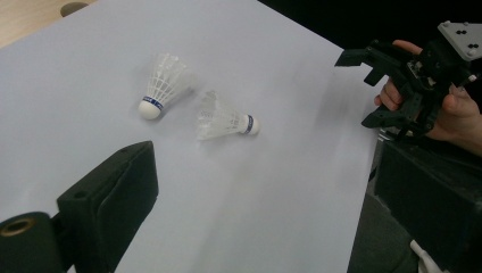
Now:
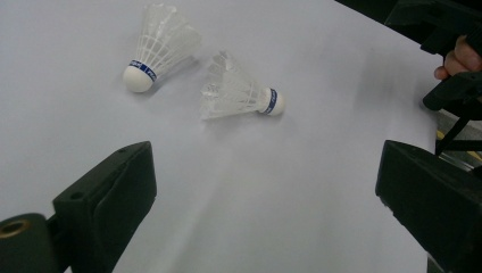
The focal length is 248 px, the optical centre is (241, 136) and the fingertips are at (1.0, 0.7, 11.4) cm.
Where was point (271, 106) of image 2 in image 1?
[249, 129]
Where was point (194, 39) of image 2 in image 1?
[192, 78]
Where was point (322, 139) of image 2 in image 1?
[288, 152]
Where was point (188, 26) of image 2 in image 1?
[187, 70]
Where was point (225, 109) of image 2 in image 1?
[215, 132]
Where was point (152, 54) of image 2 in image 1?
[160, 91]
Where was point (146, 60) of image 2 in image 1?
[155, 96]
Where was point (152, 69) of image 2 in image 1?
[160, 102]
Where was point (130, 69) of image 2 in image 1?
[143, 103]
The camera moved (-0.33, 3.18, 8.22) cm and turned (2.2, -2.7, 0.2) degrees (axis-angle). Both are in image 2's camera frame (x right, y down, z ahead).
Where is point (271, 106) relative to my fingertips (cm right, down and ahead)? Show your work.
Match in image 1: (249, 129)
Lens distortion: small
Corrected for the turn = (249, 129) rotated by (-2.2, 2.7, -0.2) degrees = (261, 138)
Shift in y = 138 - 106 = 32 px
Pixels from centre = 138 - 136 = 2 px
Depth = (focal length × move down - pixels from centre × move ahead) / shift = (248 × 3.18 - 2 × 8.22) / 32 = (788.64 - 16.44) / 32 = 772.2 / 32 = 24.1 cm
Right of the camera = (x - centre x) × depth / focal length = (271 - 241) × 24.1 / 248 = 2.9 cm
Down from the camera = (y - centre y) × depth / focal length = (106 - 136) × 24.1 / 248 = -2.9 cm
From the fingertips = (right, down, depth) - fingertips = (2.9, -2.9, 24.1) - (1.0, 0.7, 11.4) = (1.9, -3.6, 12.7) cm
Between the fingers? no
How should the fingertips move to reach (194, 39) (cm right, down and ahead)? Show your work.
Match in image 1: (192, 78)
Lens distortion: small
Corrected for the turn = (192, 78) rotated by (-2.2, 2.7, -0.2) degrees = (204, 89)
Shift in y = 89 - 39 = 50 px
Pixels from centre = 89 - 136 = -47 px
Depth = (focal length × move down - pixels from centre × move ahead) / shift = (248 × 3.18 - (-47) × 8.22) / 50 = (788.64 - (-386.34)) / 50 = 1174.98 / 50 = 23.5 cm
Right of the camera = (x - centre x) × depth / focal length = (194 - 241) × 23.5 / 248 = -4.5 cm
Down from the camera = (y - centre y) × depth / focal length = (39 - 136) × 23.5 / 248 = -9.2 cm
From the fingertips = (right, down, depth) - fingertips = (-4.5, -9.2, 23.5) - (1.0, 0.7, 11.4) = (-5.5, -9.9, 12.1) cm
Between the fingers? no
